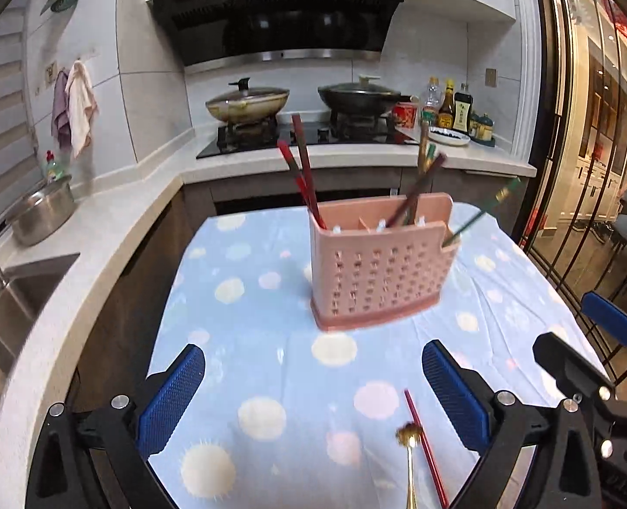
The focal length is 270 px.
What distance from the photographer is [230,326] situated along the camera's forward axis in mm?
334

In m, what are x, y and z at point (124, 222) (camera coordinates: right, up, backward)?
(-0.410, 0.074, -0.474)

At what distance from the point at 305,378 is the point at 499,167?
0.98 meters

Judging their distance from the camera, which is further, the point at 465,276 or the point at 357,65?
the point at 357,65

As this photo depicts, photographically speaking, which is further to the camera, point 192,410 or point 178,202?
point 178,202

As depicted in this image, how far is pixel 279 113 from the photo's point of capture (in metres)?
1.15

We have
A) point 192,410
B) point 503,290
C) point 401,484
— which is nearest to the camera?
point 401,484

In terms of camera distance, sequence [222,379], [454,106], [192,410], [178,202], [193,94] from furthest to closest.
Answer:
[193,94]
[454,106]
[178,202]
[222,379]
[192,410]

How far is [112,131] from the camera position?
58.1 centimetres

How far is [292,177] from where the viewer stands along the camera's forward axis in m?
0.77

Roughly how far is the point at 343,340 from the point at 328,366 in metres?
0.04

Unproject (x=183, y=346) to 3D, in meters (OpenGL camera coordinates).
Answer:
(-0.172, -0.120, -0.307)

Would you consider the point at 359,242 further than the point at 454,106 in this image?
No

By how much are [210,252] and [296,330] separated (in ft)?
0.77

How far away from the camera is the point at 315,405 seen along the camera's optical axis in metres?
0.25

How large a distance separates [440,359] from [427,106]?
1367mm

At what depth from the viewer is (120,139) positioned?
1.982 ft

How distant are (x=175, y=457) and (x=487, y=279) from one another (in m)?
0.52

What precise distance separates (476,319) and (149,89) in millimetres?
1109

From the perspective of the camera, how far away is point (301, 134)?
236 mm

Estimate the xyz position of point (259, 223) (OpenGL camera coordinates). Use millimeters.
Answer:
(-107, 62, -524)

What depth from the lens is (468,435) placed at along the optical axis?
0.06 m

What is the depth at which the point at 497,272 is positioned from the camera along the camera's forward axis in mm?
406
